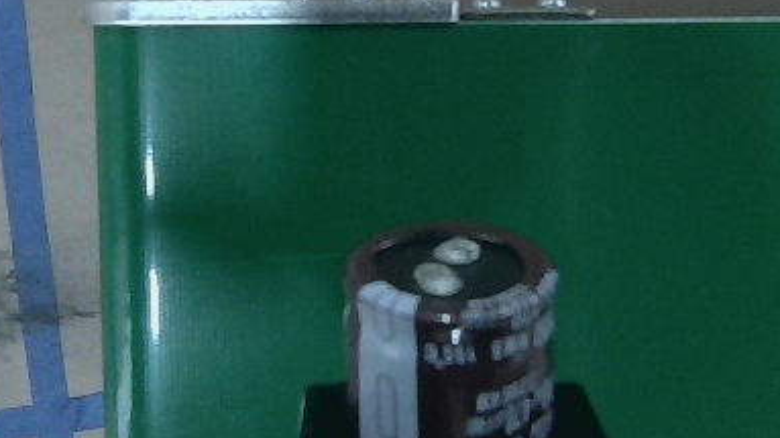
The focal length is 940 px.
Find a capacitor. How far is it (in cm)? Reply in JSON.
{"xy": [453, 398], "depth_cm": 13.0}
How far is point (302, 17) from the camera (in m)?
0.209
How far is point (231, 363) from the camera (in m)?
0.215
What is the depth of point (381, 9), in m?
0.212
